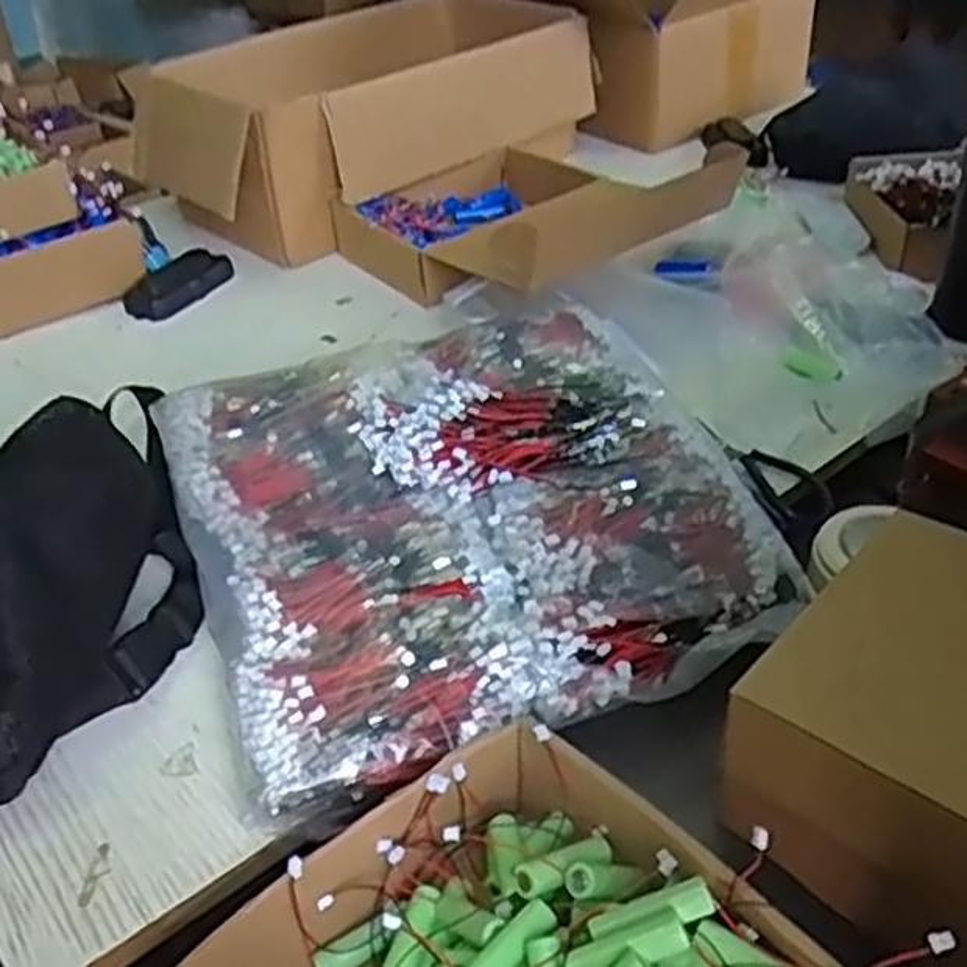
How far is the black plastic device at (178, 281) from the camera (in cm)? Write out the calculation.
Edge pixels: (127, 312), (226, 255)
Real size ≈ 10.4 cm
Apparent size = √((226 - 127)² + (312 - 255)²) = 114 px
Focal length ≈ 1020 px
Depth = focal length · real size / apparent size = 1020 · 10.4 / 114 = 93.1 cm
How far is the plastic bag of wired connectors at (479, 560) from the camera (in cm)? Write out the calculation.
Edge pixels: (206, 622), (744, 485)
Real size ≈ 33.1 cm
Apparent size = √((744 - 206)² + (622 - 485)²) = 555 px
Depth = focal length · real size / apparent size = 1020 · 33.1 / 555 = 60.8 cm
